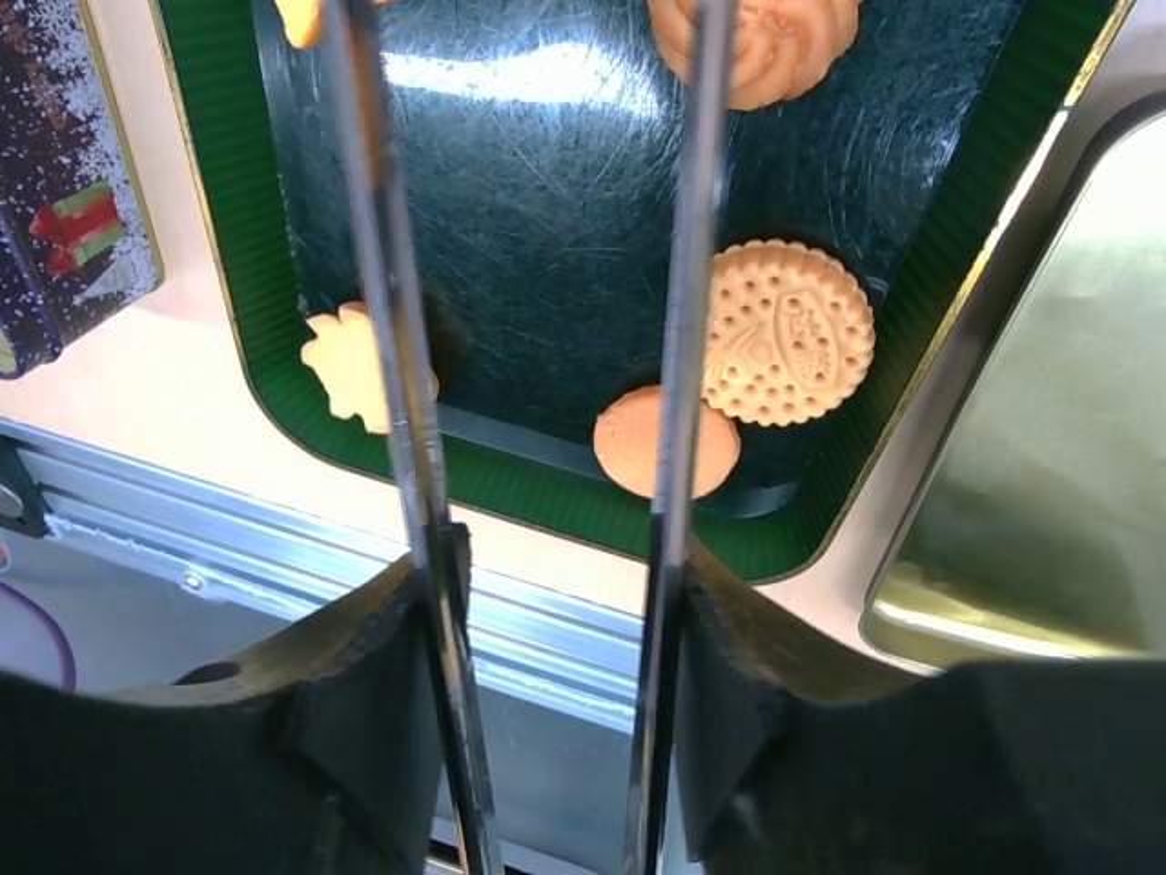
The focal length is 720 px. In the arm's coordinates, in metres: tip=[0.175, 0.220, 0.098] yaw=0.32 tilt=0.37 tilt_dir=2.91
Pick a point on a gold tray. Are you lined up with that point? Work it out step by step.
Gold tray: at (1037, 456)
Going straight down, the gripper lands at: (646, 359)
Gap right in the image ≈ 0.104 m
Gap up in the image ≈ -0.012 m
Image right, in the arm's axes = (cos(yaw), sin(yaw)) = (cos(0.32), sin(0.32)) = (0.949, 0.315)
Image up, in the arm's axes = (-sin(yaw), cos(yaw)) = (-0.315, 0.949)
Move = gap right · image right + gap up · image up = 0.104 · (0.949, 0.315) + (-0.012) · (-0.315, 0.949) = (0.102, 0.021) m
Target = tip + move = (0.175, 0.220) + (0.102, 0.021) = (0.277, 0.241) m
Distance to move = √(0.102² + 0.021²) = 0.104 m
Lined up (within 0.02 m)? 0.104 ≥ 0.02, so no
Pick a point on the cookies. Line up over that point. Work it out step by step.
Cookies: at (787, 332)
Going straight down, the gripper lands at: (646, 359)
Gap right in the image ≈ 0.037 m
Gap up in the image ≈ 0.022 m
Image right, in the arm's axes = (cos(yaw), sin(yaw)) = (cos(0.32), sin(0.32)) = (0.949, 0.315)
Image up, in the arm's axes = (-sin(yaw), cos(yaw)) = (-0.315, 0.949)
Move = gap right · image right + gap up · image up = 0.037 · (0.949, 0.315) + 0.022 · (-0.315, 0.949) = (0.028, 0.033) m
Target = tip + move = (0.175, 0.220) + (0.028, 0.033) = (0.203, 0.253) m
Distance to move = √(0.028² + 0.033²) = 0.043 m
Lined up already (within 0.02 m)? 0.043 ≥ 0.02, so no
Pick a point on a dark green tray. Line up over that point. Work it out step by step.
Dark green tray: at (547, 219)
Going straight down, the gripper lands at: (646, 359)
Gap right in the image ≈ -0.027 m
Gap up in the image ≈ 0.039 m
Image right, in the arm's axes = (cos(yaw), sin(yaw)) = (cos(0.32), sin(0.32)) = (0.949, 0.315)
Image up, in the arm's axes = (-sin(yaw), cos(yaw)) = (-0.315, 0.949)
Move = gap right · image right + gap up · image up = -0.027 · (0.949, 0.315) + 0.039 · (-0.315, 0.949) = (-0.038, 0.029) m
Target = tip + move = (0.175, 0.220) + (-0.038, 0.029) = (0.137, 0.249) m
Distance to move = √((-0.038)² + 0.029²) = 0.048 m
Lined up already (within 0.02 m)? 0.048 ≥ 0.02, so no
